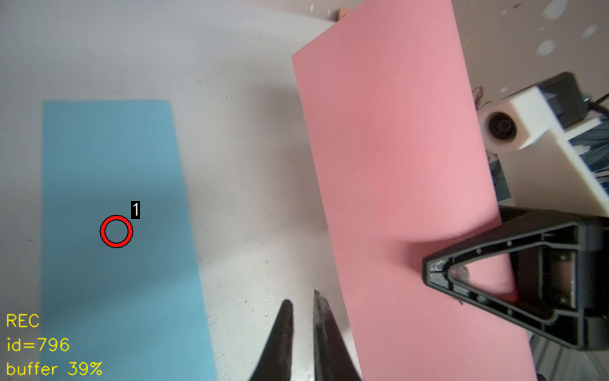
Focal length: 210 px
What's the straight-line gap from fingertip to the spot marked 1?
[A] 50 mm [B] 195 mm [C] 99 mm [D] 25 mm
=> B
